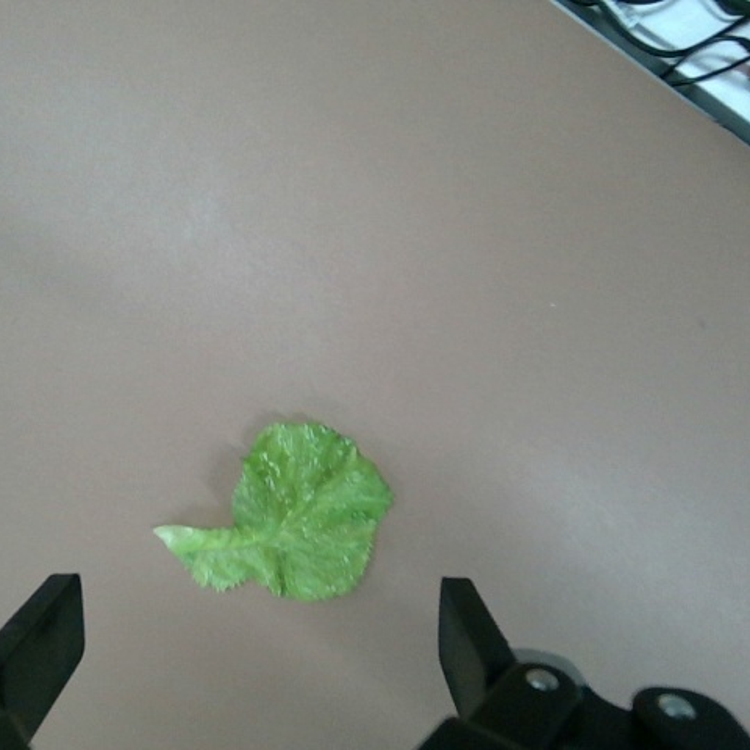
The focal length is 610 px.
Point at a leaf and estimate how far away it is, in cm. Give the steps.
Location: (310, 507)
Endpoints: (219, 590), (365, 458)
Size in the image = √((365 − 219)² + (590 − 458)²) = 197 px
True size ≈ 14.5 cm
Depth = focal length × true size ÷ size in the image = 610 × 14.5 ÷ 197 = 44.9 cm
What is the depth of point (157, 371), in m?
0.443
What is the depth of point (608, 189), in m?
0.428
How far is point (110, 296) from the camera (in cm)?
44.2
